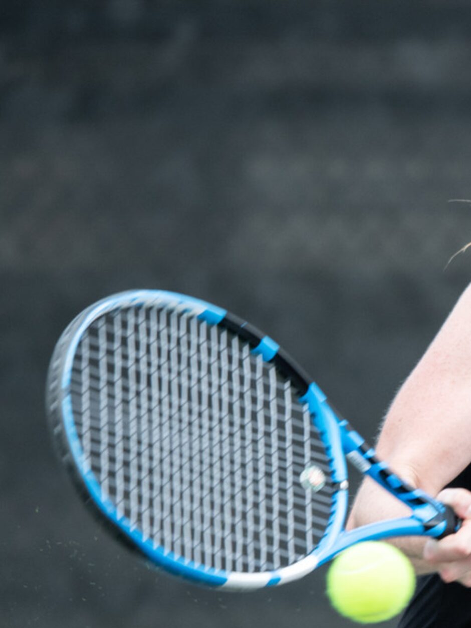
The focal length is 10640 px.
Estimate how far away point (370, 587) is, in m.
9.004
